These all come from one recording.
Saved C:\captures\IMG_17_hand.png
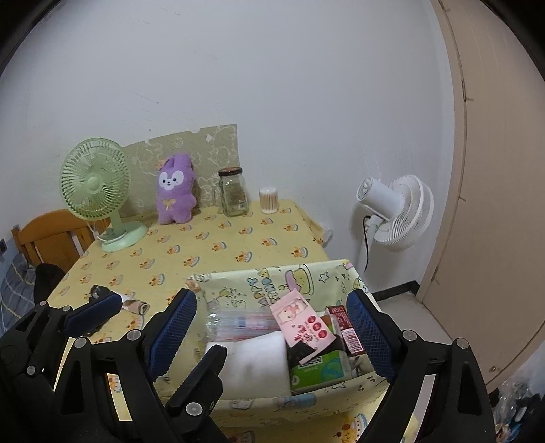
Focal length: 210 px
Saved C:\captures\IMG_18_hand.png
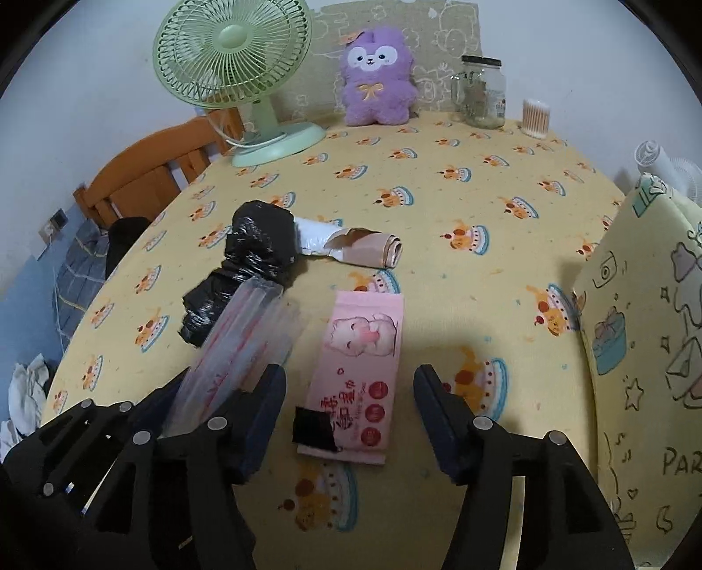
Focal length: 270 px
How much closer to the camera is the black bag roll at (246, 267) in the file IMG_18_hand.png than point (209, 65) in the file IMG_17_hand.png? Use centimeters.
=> 34.1 cm
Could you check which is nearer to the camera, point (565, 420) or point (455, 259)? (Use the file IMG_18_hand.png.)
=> Point (565, 420)
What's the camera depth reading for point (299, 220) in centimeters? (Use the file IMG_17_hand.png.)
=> 57.6 cm
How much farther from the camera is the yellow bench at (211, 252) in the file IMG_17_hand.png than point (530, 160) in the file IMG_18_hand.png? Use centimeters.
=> 19.5 cm
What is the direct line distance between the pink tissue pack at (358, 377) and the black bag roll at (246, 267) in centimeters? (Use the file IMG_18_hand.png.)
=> 9.2 cm
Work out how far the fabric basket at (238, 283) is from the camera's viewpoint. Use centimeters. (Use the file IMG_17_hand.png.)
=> 23.5 cm
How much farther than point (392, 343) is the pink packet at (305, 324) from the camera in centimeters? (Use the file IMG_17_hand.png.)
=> 12.4 cm
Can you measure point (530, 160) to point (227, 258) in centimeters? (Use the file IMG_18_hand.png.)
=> 37.5 cm
